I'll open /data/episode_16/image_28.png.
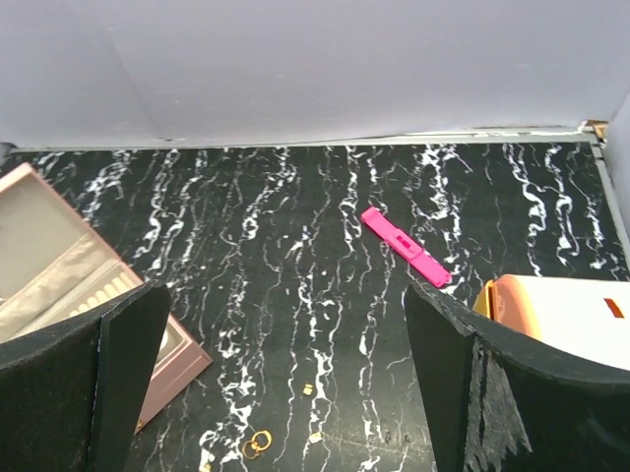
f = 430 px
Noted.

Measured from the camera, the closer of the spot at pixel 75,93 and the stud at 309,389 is the stud at 309,389.
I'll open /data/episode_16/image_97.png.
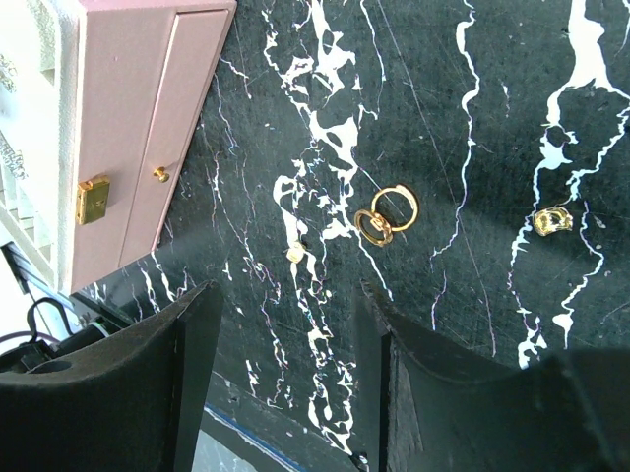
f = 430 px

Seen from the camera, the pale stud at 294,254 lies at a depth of 10.0 inches.
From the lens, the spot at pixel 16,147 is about 9.9 inches away.
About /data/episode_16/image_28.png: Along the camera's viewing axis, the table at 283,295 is 24.2 inches out.
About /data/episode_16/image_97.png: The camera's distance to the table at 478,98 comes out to 6.3 inches.
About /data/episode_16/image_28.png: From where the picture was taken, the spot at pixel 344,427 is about 20.0 inches away.
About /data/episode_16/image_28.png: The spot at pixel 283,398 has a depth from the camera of 21.0 inches.
